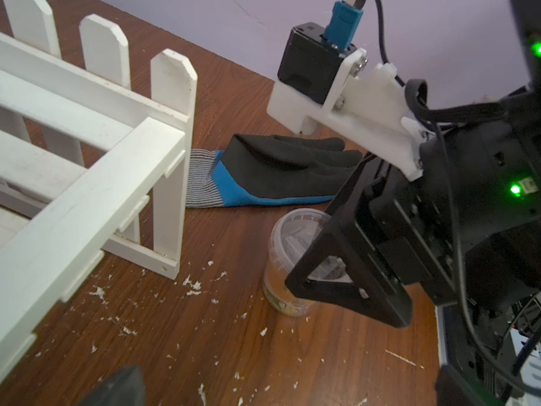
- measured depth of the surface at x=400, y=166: 15.2 centimetres
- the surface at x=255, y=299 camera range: 25.9 centimetres
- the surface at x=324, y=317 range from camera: 26.7 centimetres
